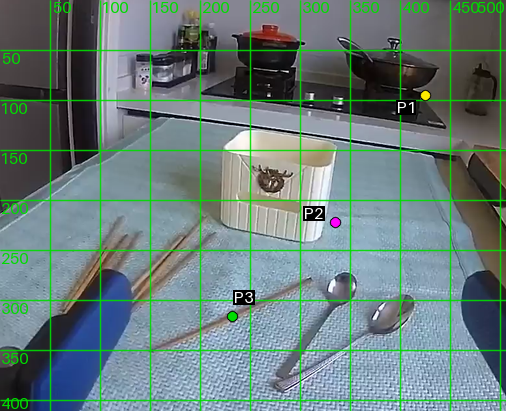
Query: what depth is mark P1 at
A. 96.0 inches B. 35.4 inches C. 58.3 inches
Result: C
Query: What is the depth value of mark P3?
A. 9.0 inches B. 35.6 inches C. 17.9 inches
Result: C
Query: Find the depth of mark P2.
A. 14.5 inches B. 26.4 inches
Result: B
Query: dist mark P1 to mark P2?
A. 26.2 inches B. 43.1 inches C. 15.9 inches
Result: B
